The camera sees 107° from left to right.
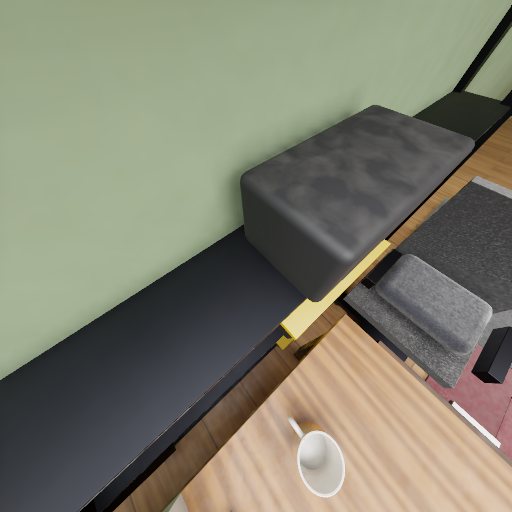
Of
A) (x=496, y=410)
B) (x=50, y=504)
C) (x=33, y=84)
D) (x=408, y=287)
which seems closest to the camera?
(x=33, y=84)

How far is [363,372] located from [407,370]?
0.567 feet

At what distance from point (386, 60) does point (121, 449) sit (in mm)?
784

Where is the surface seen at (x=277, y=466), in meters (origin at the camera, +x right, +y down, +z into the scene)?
(0.049, 0.478, 0.426)

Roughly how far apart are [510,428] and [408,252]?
3.598 feet

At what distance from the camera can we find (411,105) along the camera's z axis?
2.003 feet

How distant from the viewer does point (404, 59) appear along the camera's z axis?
1.364ft

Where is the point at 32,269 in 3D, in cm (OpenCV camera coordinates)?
(-25.2, 1.5, 21.2)

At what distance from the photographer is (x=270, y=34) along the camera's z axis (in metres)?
0.213

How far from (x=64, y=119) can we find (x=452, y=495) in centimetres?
88.4

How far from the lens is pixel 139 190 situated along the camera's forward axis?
0.231 m

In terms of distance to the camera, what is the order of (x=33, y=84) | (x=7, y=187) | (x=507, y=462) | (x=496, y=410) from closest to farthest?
(x=33, y=84)
(x=7, y=187)
(x=507, y=462)
(x=496, y=410)

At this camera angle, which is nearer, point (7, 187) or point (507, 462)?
point (7, 187)

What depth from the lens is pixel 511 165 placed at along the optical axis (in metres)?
2.233

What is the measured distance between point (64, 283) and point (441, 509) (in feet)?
2.681

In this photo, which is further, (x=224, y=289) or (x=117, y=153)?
(x=224, y=289)

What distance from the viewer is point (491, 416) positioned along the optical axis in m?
1.042

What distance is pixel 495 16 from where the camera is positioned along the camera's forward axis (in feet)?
1.912

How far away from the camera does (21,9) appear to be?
116 mm

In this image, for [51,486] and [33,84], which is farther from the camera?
[51,486]

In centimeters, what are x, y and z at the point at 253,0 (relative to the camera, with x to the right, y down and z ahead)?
(-0.2, -25.0, 18.4)

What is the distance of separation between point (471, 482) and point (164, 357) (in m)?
0.708

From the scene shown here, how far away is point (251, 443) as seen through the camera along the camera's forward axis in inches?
17.57
